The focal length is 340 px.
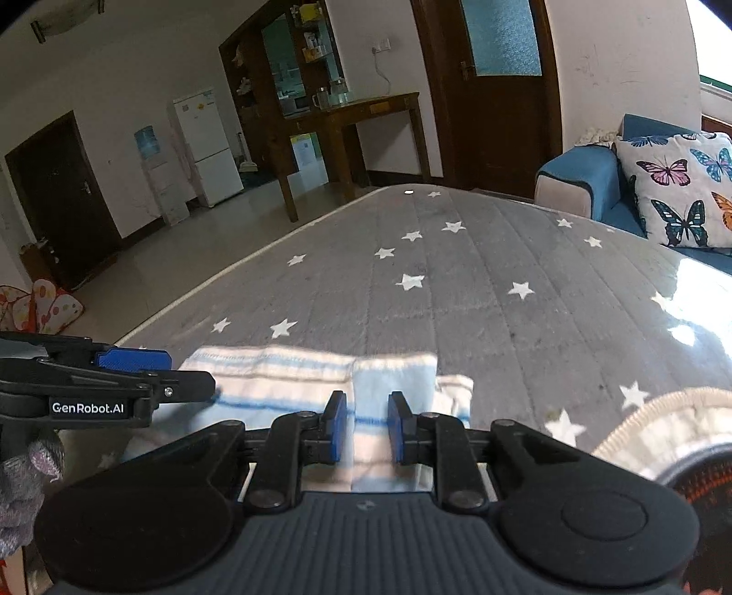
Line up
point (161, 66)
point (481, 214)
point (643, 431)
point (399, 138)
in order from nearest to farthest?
point (643, 431), point (481, 214), point (399, 138), point (161, 66)

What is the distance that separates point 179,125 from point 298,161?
1618mm

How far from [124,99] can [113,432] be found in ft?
14.890

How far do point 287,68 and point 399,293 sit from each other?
4.528 m

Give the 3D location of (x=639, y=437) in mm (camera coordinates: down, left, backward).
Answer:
(71, -162, -143)

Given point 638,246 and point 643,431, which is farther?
point 638,246

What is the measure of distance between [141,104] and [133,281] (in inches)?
94.80

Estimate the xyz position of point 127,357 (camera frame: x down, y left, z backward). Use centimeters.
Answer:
(2.8, 16.6, -19.5)

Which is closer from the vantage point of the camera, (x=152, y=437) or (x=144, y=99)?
(x=152, y=437)

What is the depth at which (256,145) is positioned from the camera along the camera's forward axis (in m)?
3.997

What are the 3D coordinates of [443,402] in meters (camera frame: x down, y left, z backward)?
(0.045, -0.040, -0.169)

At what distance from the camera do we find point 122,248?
11.255ft

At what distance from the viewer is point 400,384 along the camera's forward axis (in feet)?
0.594

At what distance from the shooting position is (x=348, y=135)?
252.3 cm

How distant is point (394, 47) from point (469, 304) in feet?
7.749

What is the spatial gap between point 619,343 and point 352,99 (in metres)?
2.677

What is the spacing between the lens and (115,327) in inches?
75.22

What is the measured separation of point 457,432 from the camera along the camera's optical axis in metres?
0.086

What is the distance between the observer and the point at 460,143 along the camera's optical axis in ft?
6.686

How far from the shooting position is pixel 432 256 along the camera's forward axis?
34.0 centimetres

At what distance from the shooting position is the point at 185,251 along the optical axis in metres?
2.702

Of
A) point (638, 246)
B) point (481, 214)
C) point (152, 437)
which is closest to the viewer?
point (152, 437)

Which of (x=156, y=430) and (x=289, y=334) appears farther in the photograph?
(x=289, y=334)
